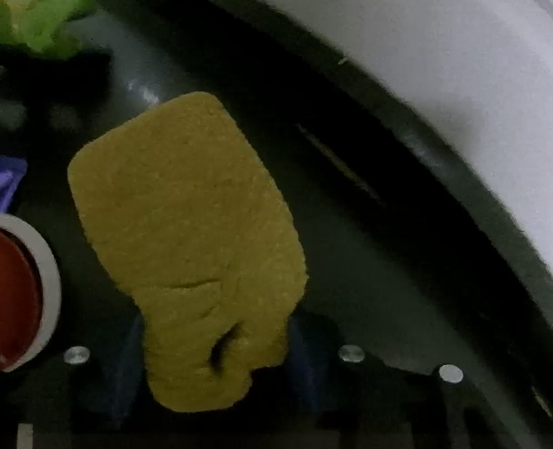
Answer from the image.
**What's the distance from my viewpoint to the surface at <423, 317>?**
Roughly 0.137 m.

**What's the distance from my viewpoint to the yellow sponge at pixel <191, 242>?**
Roughly 0.099 m.

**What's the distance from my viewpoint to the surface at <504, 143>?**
Roughly 0.104 m.

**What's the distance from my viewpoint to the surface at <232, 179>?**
Roughly 0.101 m.

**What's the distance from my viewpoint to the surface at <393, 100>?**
Roughly 0.121 m.

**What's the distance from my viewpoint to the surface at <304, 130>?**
Roughly 0.155 m.

